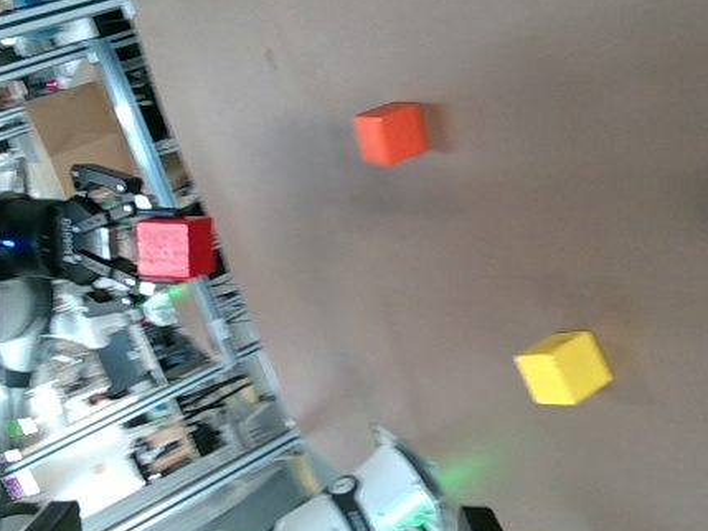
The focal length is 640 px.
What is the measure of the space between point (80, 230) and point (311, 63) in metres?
0.41

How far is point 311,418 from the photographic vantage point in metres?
1.51

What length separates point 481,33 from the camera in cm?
53.1

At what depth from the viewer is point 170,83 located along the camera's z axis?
1357 mm

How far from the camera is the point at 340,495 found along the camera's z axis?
39.92 inches

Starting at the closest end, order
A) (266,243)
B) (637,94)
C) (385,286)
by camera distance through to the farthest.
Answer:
(637,94), (385,286), (266,243)

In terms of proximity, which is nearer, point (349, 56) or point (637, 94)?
point (637, 94)

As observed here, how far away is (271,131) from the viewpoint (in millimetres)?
994

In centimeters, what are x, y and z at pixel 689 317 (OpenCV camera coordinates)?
(24.0, 3.8, 46.9)

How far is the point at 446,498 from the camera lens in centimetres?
99.6

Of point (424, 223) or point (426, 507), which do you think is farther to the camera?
point (426, 507)

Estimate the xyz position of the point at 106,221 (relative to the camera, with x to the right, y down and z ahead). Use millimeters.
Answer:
(-191, -34, 483)

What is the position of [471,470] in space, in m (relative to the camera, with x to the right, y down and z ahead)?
(0.160, 0.283, 0.878)

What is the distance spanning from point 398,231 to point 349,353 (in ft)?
1.25

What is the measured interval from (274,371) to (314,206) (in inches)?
30.52

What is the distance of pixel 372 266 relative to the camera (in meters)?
0.88

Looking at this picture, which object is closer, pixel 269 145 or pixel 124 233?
pixel 124 233

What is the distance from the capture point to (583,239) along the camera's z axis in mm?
527

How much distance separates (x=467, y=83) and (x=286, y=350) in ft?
3.24

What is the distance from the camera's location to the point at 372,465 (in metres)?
1.06

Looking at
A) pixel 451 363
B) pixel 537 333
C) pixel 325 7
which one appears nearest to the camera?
pixel 537 333

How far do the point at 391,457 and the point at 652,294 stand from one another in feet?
2.17

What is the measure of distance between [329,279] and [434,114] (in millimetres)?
467
